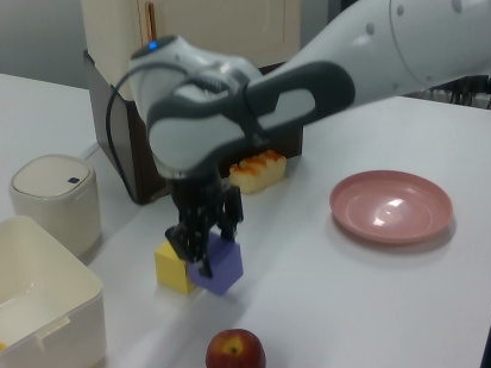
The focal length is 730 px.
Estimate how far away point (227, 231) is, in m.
1.07
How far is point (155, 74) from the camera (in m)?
0.89
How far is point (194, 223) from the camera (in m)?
1.00
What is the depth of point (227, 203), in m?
1.07
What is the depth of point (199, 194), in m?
0.97
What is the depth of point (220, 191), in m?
0.99
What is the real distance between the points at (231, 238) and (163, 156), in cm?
29.2
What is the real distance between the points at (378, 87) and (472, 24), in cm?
10.6
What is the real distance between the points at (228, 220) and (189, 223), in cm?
7.4
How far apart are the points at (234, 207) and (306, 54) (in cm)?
38.7
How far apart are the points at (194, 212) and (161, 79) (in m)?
0.21
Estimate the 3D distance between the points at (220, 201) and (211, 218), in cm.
2.9
